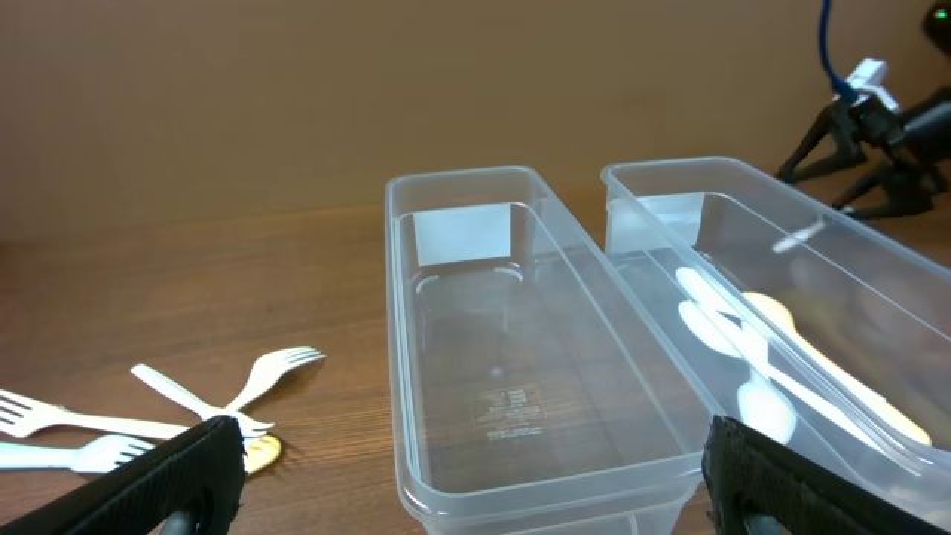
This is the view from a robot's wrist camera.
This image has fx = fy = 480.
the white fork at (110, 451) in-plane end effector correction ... left by 22.1 cm / down by 15.4 cm
